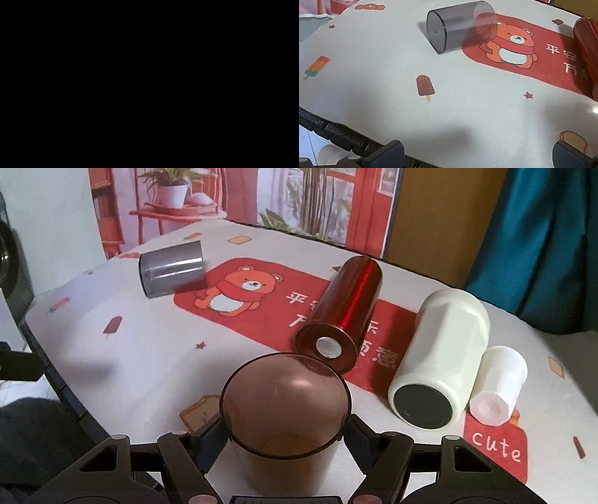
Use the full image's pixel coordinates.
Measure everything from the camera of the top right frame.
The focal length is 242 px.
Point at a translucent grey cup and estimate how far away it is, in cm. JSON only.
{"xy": [458, 27], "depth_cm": 33.7}
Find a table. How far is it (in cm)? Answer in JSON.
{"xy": [369, 61], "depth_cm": 32.1}
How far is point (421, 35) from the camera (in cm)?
38.7
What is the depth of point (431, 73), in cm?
32.8
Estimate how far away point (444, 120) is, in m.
0.28
